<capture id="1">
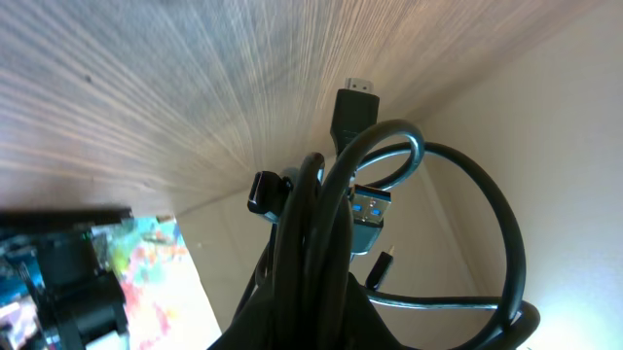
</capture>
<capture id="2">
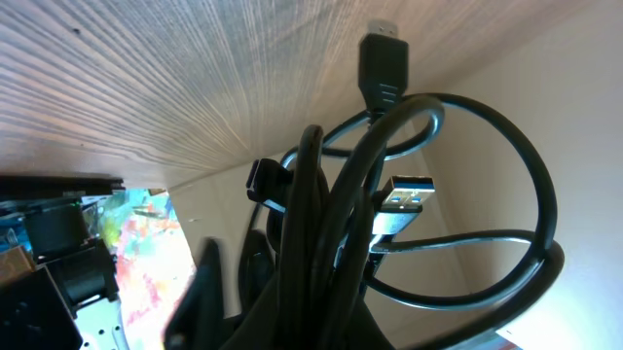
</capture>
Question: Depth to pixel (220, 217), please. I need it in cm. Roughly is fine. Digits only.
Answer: 94

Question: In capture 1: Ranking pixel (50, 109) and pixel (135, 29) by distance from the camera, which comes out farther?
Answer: pixel (50, 109)

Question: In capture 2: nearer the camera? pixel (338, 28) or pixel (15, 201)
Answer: pixel (338, 28)

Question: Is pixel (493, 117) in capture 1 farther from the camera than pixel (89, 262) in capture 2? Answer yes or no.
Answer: Yes

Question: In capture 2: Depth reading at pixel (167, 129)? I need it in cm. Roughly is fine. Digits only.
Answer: 36

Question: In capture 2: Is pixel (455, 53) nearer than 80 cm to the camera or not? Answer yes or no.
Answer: Yes

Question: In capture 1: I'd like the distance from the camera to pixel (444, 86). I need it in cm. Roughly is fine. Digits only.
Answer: 56

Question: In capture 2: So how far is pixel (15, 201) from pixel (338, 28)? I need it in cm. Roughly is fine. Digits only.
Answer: 38

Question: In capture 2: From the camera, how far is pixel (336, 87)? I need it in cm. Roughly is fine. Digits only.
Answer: 42

